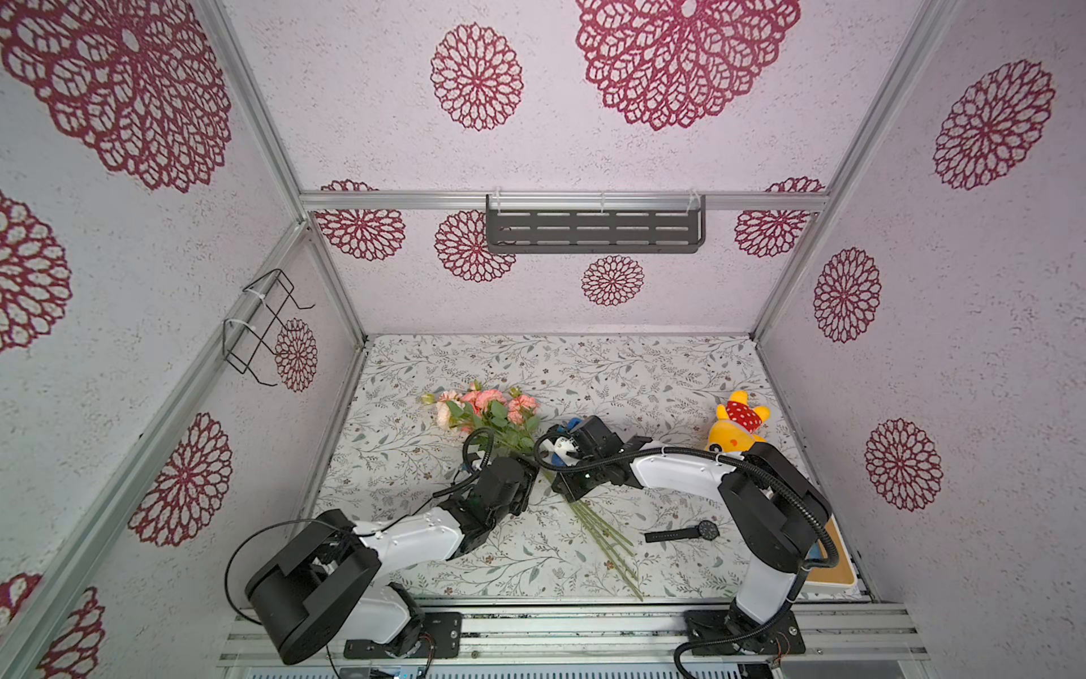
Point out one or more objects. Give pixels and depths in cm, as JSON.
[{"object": "wooden lid tissue box", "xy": [840, 578], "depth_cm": 76.5}, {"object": "right black corrugated cable", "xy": [731, 456], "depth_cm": 54.3}, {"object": "yellow plush toy red hat", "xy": [738, 425], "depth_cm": 96.4}, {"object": "black wristwatch", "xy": [710, 530], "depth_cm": 87.1}]
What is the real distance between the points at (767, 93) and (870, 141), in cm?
23.4
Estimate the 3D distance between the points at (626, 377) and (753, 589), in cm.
62.6
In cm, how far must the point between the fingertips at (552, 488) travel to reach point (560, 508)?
4.8
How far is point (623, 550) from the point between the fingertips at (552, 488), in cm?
18.8
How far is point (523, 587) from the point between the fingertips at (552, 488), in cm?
20.1
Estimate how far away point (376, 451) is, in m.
1.00
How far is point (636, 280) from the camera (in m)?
1.15
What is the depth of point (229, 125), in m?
0.76
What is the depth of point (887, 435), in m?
0.83
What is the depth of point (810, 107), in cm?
81.8
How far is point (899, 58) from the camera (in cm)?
75.4
